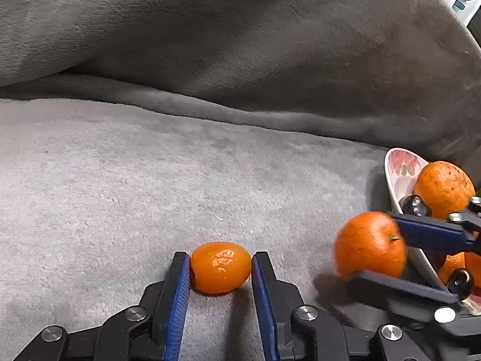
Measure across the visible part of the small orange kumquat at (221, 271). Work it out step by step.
Real span ~ 2.4 cm
Endpoints: (221, 241), (221, 295)
Apparent span = 295 - 241 = 54 px
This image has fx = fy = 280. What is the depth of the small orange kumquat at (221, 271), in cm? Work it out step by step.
Depth = focal length * real span / apparent span = 280 * 2.4 / 54 = 12.4 cm
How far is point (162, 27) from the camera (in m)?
0.156
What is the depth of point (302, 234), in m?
0.165
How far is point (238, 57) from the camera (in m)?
0.195
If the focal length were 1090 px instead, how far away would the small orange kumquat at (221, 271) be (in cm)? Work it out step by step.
Depth = focal length * real span / apparent span = 1090 * 2.4 / 54 = 48.4 cm
